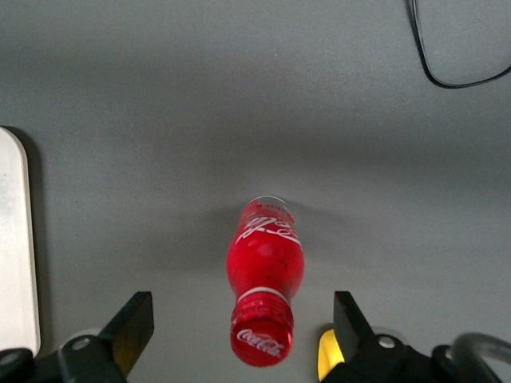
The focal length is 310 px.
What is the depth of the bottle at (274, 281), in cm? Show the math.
Physical size ≈ 4.1 cm
Endpoints: (229, 281), (301, 281)
Size in pixels = 301 − 229 = 72 px
Distance from the camera = focal length × physical size / size in pixels = 310 × 4.1 / 72 = 17.7 cm
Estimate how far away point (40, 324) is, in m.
0.337
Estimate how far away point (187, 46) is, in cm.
28.3
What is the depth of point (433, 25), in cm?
27.4
